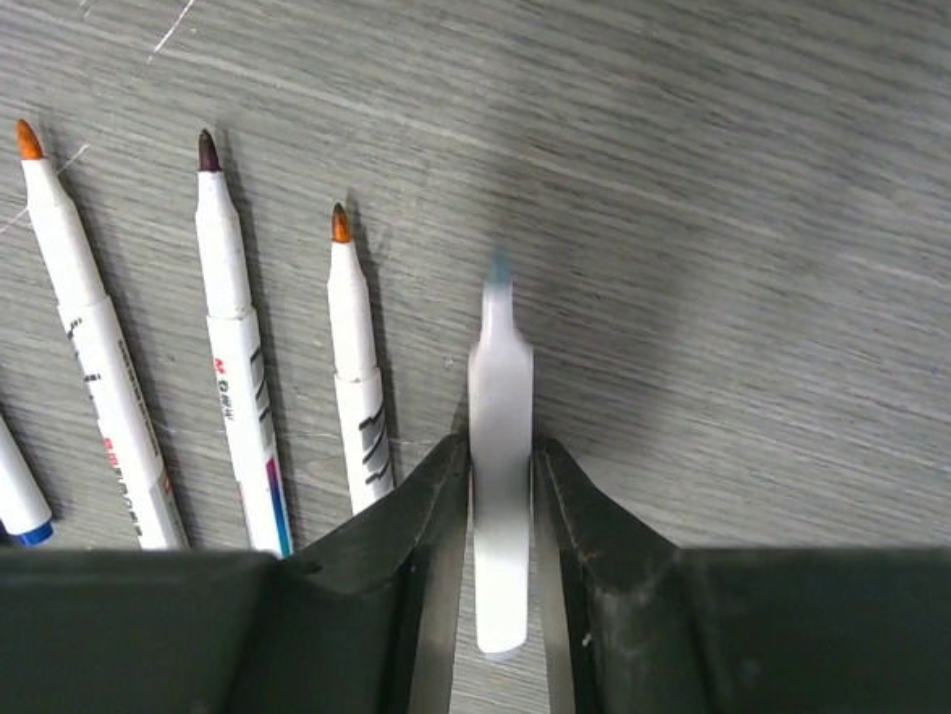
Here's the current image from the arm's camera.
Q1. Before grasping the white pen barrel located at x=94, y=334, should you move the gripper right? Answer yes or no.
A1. No

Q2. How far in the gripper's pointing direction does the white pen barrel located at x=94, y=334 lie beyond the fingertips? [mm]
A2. Looks like 11 millimeters.

